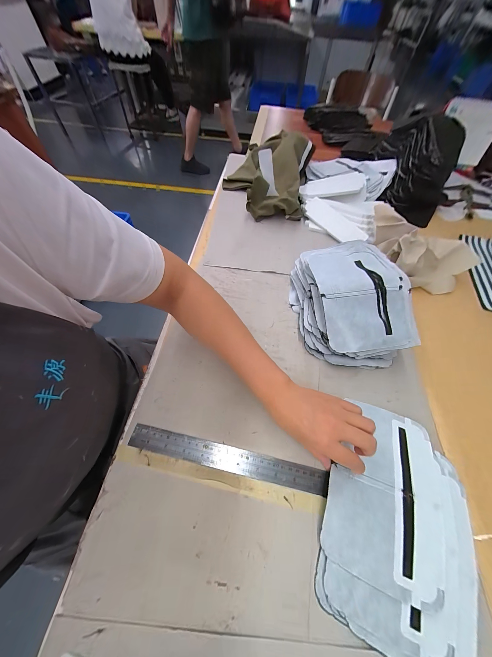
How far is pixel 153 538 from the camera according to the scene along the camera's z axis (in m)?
0.247

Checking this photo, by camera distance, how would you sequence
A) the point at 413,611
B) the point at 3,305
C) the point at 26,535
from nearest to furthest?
the point at 3,305, the point at 26,535, the point at 413,611

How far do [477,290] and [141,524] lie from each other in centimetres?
71.9

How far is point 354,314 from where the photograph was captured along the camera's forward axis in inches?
13.41

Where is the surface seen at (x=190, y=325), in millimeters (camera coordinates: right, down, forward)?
(-82, -4, 316)

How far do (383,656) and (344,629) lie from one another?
3.8 cm

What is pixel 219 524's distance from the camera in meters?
0.258

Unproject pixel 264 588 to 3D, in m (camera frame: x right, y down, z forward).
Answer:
(0.020, 0.282, 0.233)

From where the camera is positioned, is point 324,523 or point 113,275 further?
point 324,523

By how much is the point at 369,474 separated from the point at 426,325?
320 mm

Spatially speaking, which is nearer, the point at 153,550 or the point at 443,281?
the point at 153,550

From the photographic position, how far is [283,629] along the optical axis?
219 mm

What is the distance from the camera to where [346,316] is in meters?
0.339

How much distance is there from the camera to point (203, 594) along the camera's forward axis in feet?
0.747

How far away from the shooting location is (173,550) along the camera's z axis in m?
0.244

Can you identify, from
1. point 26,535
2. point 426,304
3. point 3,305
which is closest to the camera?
point 3,305

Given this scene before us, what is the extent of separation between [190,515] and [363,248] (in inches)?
19.70

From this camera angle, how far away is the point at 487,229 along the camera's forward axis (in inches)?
23.72

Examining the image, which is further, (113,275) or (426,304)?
(426,304)

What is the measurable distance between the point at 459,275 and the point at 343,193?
0.346 meters

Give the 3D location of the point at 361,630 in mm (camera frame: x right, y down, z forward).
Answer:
(119, 309, 220)

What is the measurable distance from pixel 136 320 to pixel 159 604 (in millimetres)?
402

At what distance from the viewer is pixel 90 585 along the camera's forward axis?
0.224 metres
